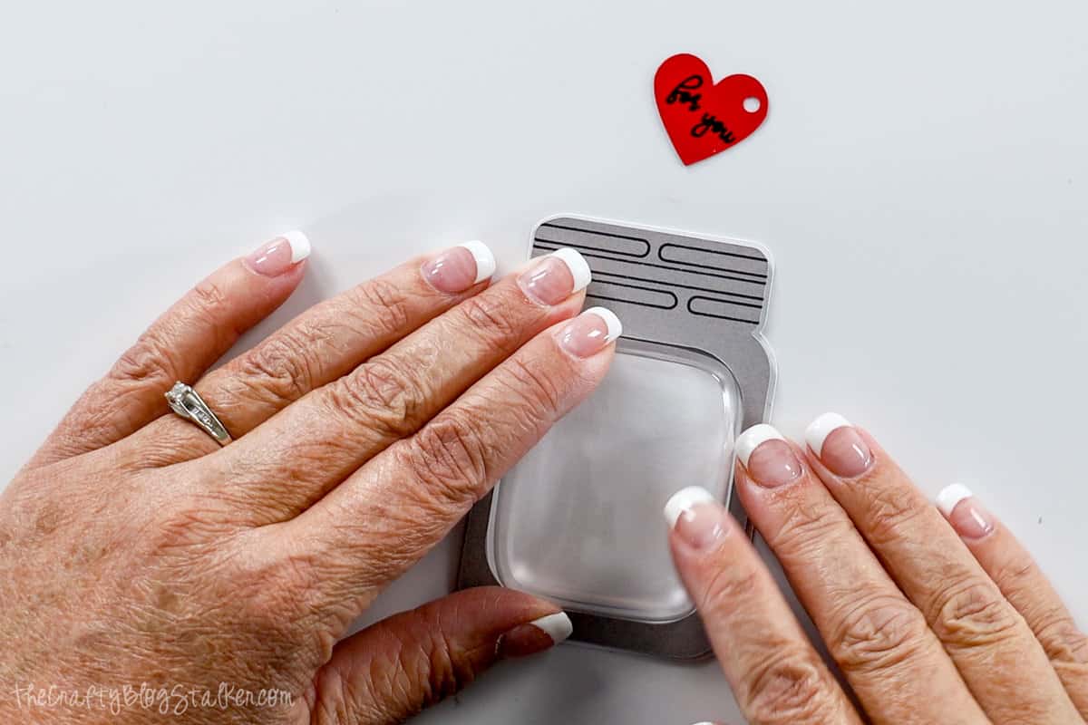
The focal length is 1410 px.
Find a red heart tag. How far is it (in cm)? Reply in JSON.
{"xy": [706, 107], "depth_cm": 34.9}
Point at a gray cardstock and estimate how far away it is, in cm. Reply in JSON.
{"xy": [674, 317], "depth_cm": 34.5}
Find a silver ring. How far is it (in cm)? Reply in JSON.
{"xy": [196, 410], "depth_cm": 33.1}
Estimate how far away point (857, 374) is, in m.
0.347
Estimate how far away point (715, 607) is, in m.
0.314
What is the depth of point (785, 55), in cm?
34.7
